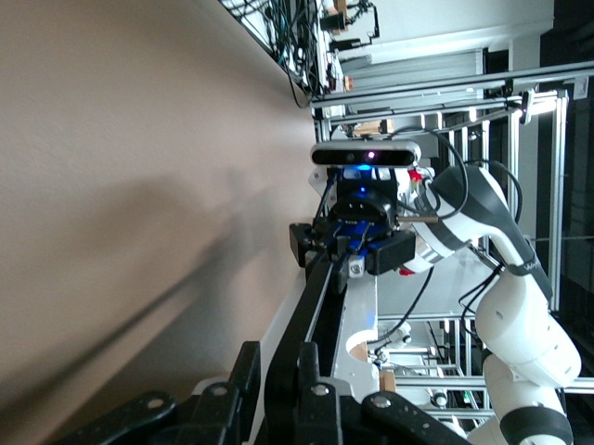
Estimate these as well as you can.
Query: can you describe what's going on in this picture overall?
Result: the view is turned sideways, with a plain tan surface filling the left side and a white and grey robot arm reaching in from the right. the arm carries a black gripper assembly with cables and a sensor bar, and dark gripper parts also show along the bottom edge. behind it there's a metal frame with bright lights and a tangle of cables near the top.
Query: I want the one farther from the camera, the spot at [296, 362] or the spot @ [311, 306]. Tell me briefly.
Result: The spot @ [311, 306].
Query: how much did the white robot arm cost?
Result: can't tell from the photo
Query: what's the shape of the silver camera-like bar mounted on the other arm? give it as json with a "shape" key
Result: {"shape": "long rounded bar, like a pill"}
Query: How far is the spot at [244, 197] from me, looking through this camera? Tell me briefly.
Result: Looks like 57.9 centimetres.
